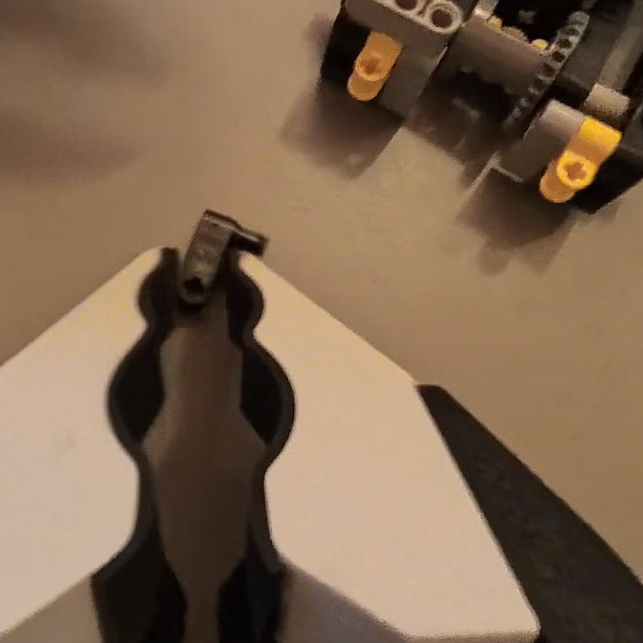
Depth comparison of the spot at pixel (527, 440) and the spot at pixel (54, 340): the farther is the spot at pixel (527, 440).
Looking through the camera, the spot at pixel (548, 87) is about 15cm away.
Judging by eye, the spot at pixel (367, 9) is 14cm from the camera.
The spot at pixel (581, 351) lies at roughly 17cm from the camera.
